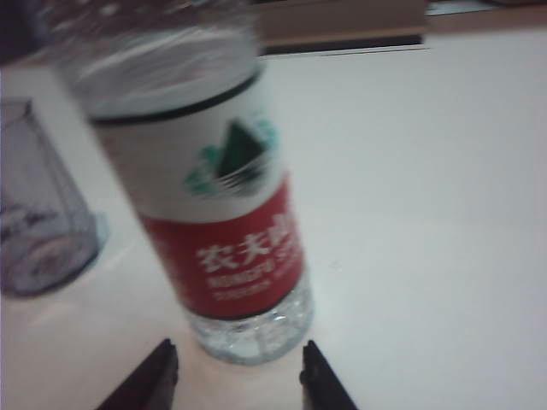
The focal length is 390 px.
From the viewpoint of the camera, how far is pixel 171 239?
0.440 ft

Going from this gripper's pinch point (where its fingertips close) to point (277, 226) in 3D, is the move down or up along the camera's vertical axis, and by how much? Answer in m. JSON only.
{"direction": "up", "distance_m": 0.029}

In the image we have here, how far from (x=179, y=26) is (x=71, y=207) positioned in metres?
0.189

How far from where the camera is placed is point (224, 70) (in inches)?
4.24

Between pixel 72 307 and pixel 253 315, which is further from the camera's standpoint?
pixel 72 307

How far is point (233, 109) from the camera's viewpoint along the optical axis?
0.112 meters

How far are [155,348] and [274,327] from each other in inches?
2.48

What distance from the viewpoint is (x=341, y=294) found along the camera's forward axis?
0.200 m

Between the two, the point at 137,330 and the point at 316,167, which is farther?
the point at 316,167

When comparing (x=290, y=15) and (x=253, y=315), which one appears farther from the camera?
(x=290, y=15)

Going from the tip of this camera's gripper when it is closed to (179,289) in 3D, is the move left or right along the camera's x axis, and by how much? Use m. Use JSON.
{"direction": "left", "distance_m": 0.030}

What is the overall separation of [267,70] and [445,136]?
0.279 meters

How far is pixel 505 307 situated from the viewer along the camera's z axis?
17.9cm

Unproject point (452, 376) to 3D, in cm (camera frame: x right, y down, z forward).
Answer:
(7.0, 7.0, 15.8)

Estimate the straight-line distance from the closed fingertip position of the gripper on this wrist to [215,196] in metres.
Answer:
0.049

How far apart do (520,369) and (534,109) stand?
0.793ft

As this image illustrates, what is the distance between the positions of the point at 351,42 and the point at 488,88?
244mm

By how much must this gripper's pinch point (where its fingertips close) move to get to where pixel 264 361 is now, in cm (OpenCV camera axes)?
(0.3, 3.4, 8.0)

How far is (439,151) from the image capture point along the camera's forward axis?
29.2 cm

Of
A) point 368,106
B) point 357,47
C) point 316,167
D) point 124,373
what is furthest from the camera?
point 357,47

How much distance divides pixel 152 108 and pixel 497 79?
1.222ft

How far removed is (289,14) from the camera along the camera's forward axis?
603mm

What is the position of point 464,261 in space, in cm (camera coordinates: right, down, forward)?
(9.7, 3.0, 20.4)

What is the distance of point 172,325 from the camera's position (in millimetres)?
202

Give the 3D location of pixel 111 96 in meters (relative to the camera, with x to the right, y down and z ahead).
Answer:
(-0.046, -0.029, 0.107)

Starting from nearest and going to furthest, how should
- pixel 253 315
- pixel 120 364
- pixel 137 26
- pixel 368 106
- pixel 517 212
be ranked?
pixel 137 26 < pixel 253 315 < pixel 120 364 < pixel 517 212 < pixel 368 106

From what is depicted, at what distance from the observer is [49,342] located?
20.8 cm
